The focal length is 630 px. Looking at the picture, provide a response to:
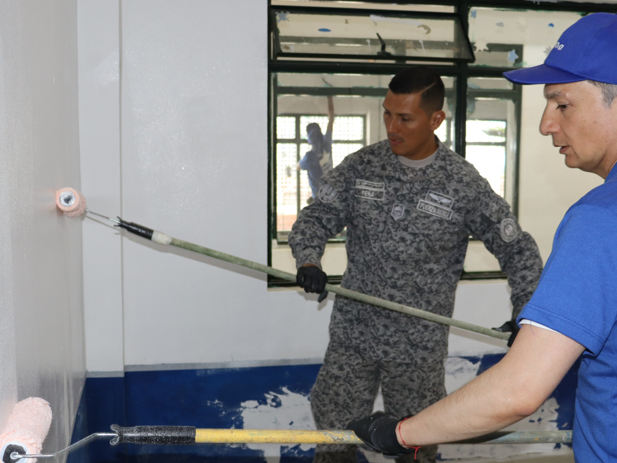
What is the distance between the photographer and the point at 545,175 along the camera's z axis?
3775 millimetres

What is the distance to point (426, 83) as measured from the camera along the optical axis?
89.7 inches

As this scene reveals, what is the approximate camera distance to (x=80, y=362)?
91.2 inches

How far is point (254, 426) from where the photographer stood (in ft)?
9.26

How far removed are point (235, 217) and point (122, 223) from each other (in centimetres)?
75

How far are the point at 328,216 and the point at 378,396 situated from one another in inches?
38.7

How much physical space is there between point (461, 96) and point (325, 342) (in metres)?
1.30

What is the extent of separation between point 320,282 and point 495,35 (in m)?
1.66

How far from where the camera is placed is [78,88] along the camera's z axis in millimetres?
2431

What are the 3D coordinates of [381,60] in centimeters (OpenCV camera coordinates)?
(33, -77, 286)

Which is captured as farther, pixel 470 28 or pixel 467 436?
pixel 470 28

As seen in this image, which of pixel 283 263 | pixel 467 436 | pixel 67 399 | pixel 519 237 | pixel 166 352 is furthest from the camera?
pixel 283 263

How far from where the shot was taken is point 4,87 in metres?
1.16

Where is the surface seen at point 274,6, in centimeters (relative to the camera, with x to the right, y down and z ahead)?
(-15, -99, 280)

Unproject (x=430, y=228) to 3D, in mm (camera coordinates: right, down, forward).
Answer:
(433, -10, 2248)

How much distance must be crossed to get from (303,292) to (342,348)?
52 centimetres

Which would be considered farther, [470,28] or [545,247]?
[545,247]

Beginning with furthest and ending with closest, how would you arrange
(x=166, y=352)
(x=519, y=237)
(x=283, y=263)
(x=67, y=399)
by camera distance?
(x=283, y=263) > (x=166, y=352) > (x=519, y=237) > (x=67, y=399)

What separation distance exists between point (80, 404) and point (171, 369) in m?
0.53

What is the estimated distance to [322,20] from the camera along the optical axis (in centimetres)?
283

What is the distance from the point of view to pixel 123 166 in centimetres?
259

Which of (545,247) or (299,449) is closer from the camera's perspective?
(299,449)

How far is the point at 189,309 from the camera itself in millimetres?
2699
